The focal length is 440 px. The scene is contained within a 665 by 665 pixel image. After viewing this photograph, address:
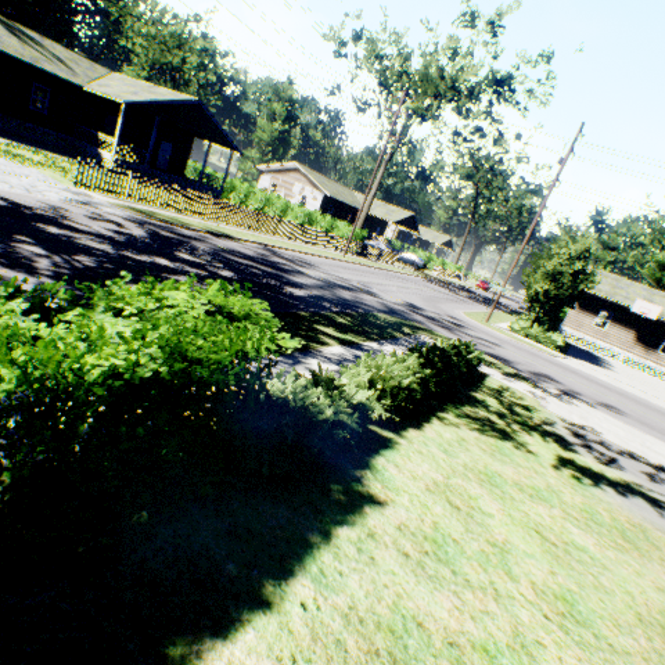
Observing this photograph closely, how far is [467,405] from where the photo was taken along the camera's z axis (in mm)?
10165

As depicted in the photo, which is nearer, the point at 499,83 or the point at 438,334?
the point at 438,334

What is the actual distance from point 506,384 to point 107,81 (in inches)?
1416

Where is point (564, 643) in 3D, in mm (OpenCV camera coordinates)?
(2216, 2970, 4106)

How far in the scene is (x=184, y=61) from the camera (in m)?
72.5

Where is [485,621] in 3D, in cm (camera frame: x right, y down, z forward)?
(143, 269, 401)

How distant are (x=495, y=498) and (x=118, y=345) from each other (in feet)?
18.8

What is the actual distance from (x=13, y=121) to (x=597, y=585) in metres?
37.4

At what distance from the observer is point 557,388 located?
52.6 feet

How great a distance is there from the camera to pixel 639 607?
509cm

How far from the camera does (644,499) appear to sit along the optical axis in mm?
8576

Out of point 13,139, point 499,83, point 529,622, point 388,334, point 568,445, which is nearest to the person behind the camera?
point 529,622

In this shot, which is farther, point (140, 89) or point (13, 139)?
point (140, 89)

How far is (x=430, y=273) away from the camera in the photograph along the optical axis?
200ft

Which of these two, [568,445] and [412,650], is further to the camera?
[568,445]

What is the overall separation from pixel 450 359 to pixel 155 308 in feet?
24.8

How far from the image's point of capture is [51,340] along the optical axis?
2.39 metres

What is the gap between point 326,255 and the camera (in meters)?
29.9

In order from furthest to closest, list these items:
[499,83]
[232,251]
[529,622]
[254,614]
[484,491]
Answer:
[499,83] > [232,251] > [484,491] > [529,622] > [254,614]

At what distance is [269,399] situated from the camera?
4763 millimetres

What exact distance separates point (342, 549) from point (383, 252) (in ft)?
138

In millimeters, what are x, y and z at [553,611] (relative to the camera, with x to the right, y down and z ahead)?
(2296, 2901, 4479)

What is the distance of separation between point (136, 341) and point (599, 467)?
992cm
